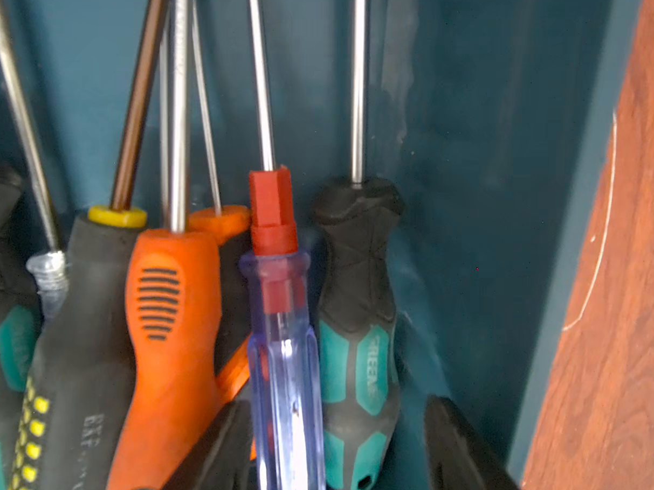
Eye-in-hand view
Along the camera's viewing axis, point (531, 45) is 7.3 cm out.
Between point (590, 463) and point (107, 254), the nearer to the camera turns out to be point (107, 254).
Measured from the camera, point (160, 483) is 9.2 cm away.
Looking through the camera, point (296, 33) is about 10.5 cm away.
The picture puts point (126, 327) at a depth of 9.9 cm.
